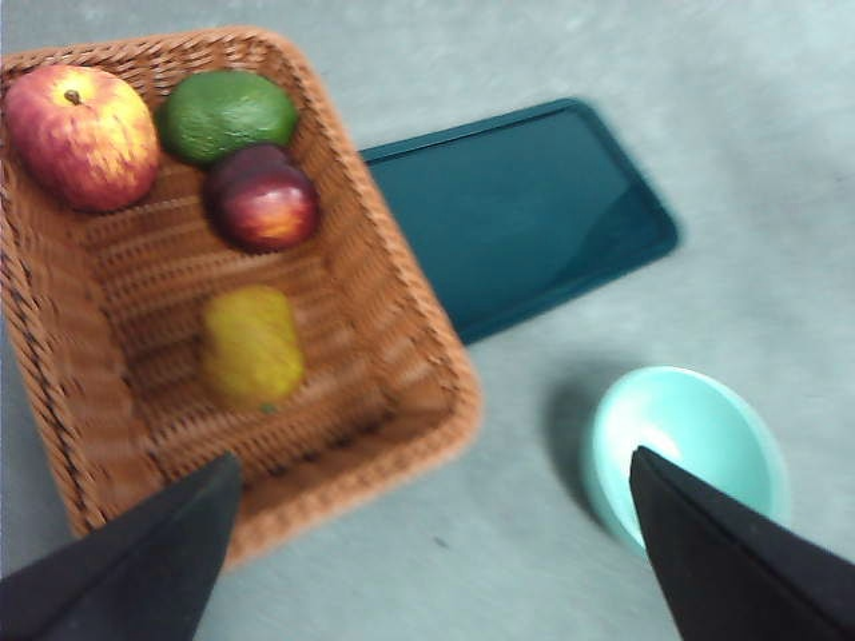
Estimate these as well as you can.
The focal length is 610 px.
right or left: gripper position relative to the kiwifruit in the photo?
right
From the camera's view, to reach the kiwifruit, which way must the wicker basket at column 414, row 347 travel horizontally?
left
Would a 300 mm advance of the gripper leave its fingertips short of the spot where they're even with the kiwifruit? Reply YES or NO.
NO
